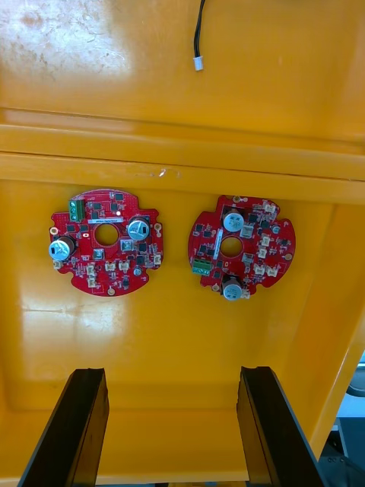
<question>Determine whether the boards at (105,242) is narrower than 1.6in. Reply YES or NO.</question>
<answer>NO</answer>
